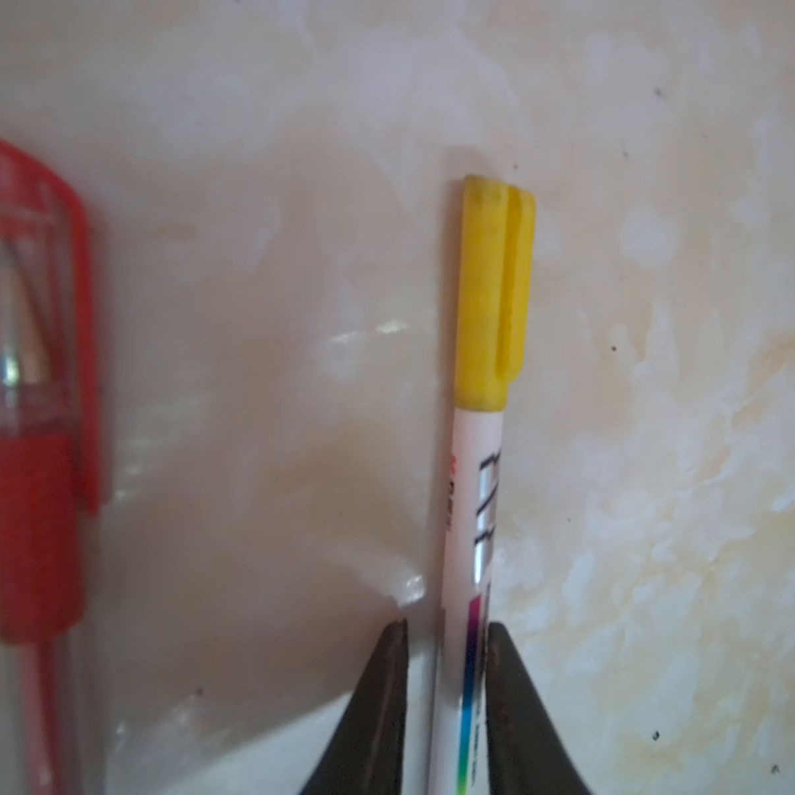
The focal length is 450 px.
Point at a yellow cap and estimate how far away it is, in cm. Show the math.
Pixel: (496, 205)
Edges: (459, 292), (528, 296)
Apparent size = √((528 - 459)² + (296 - 292)²) = 69 px
Real size ≈ 1.4 cm
Distance = focal length × real size / apparent size = 450 × 1.4 / 69 = 9.1 cm
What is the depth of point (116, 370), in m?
0.074
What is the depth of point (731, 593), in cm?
13.6
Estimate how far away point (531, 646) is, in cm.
11.1
